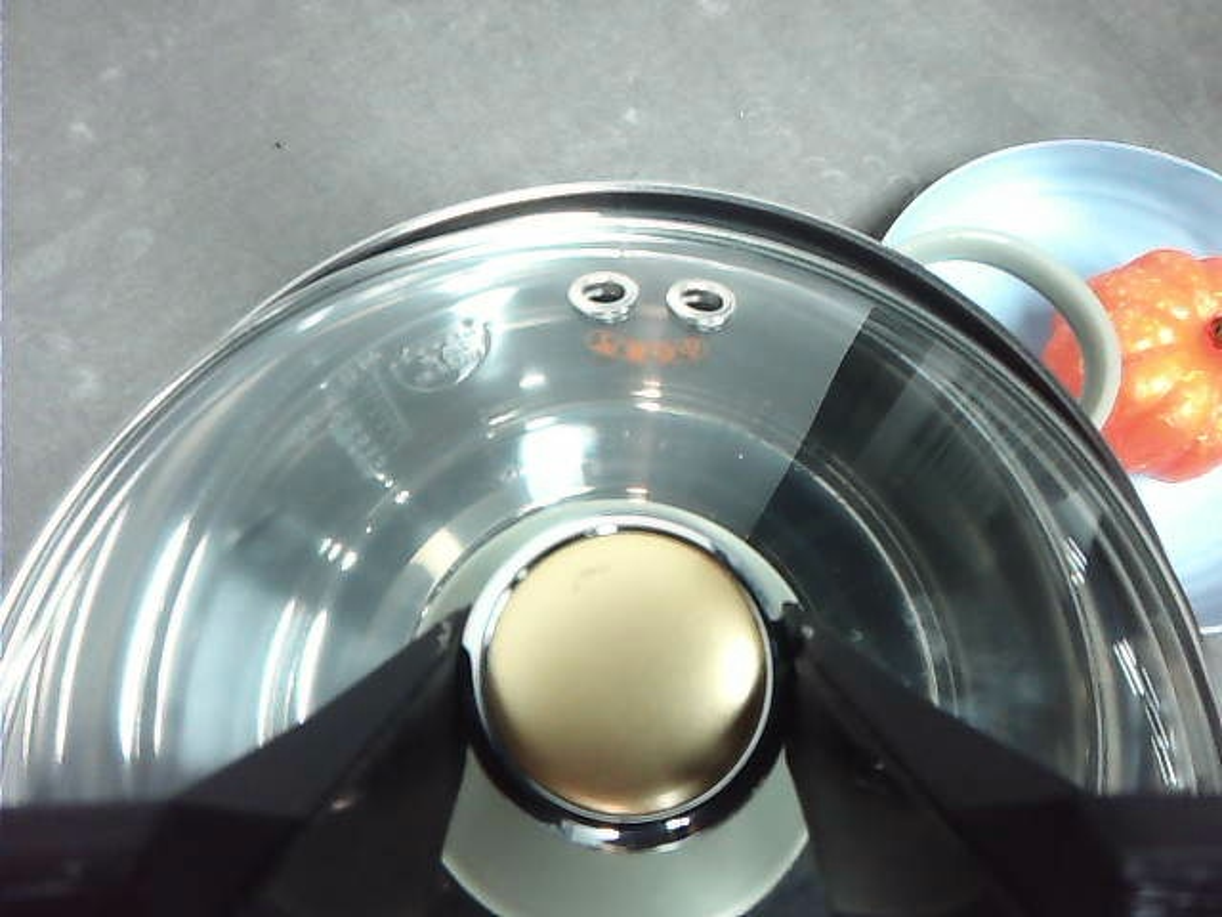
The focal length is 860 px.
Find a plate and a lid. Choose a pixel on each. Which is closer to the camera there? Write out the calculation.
Plate: at (1096, 201), depth ≈ 36.9 cm
Lid: at (516, 371), depth ≈ 16.6 cm
Comparison: 16.6 < 36.9
Answer: lid
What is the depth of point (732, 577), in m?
0.11
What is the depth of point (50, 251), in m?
0.37
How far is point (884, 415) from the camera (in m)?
0.16
